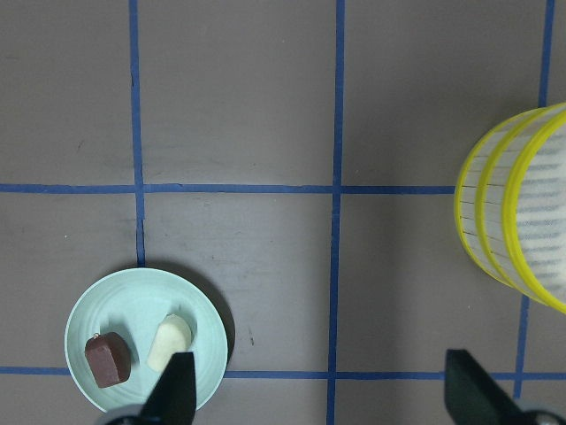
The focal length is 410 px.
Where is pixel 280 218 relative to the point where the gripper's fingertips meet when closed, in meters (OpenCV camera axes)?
(-0.019, -0.051, 0.341)

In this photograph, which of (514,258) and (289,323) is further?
(289,323)

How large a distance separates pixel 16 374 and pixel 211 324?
26.8cm

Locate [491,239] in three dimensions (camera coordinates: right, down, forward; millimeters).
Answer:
(207, 28, 413)

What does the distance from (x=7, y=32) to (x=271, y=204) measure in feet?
1.21

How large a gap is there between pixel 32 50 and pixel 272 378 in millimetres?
496

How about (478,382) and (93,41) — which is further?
(93,41)

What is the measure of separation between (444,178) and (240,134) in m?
0.25

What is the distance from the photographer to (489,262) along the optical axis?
1.468 ft

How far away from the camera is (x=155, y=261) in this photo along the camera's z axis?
0.51 meters

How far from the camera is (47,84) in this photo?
0.48m

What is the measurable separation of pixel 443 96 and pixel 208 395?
457mm

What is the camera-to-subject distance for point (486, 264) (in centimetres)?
46.5

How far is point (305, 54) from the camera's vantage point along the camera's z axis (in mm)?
478

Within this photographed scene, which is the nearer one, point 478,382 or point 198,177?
point 478,382

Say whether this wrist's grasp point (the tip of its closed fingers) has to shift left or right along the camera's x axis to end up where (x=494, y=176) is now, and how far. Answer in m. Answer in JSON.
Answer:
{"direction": "right", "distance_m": 0.195}

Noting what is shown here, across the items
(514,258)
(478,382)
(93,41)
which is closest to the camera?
(478,382)

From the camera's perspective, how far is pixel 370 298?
0.51m

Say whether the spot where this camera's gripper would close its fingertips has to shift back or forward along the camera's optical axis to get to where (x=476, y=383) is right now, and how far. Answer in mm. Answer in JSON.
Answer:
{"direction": "back", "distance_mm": 39}

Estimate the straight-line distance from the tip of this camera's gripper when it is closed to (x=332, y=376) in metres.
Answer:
0.40

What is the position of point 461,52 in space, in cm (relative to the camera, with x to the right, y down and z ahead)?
(20.3, -18.6, 47.7)

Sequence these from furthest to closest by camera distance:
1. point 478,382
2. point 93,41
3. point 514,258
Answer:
point 93,41 > point 514,258 > point 478,382

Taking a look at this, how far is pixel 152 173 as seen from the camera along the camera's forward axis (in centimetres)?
49.6

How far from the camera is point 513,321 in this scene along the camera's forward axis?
51.4 centimetres

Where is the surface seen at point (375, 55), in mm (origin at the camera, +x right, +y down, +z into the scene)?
(103, -183, 478)

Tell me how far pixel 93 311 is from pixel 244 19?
397mm

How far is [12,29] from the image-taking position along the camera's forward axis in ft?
1.57
